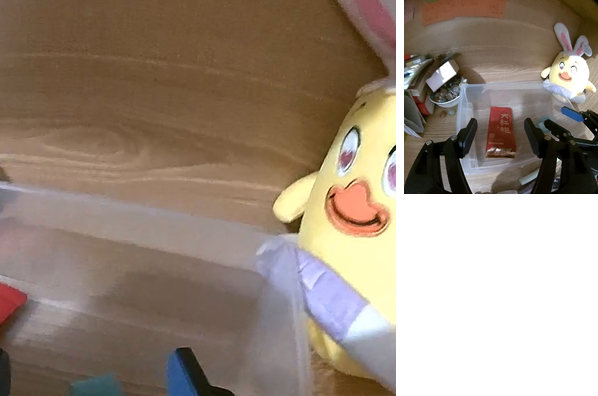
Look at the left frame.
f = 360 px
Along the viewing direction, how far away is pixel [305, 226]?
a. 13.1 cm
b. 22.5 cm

b. 22.5 cm

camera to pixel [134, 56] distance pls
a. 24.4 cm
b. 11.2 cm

a. 24.4 cm

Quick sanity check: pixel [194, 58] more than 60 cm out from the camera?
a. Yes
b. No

b. No

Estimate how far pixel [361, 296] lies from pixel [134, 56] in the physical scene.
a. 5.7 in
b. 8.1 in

b. 8.1 in

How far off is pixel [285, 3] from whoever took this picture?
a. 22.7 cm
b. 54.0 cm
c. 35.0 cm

a. 22.7 cm

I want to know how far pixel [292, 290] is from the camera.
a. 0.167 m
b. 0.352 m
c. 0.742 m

a. 0.167 m

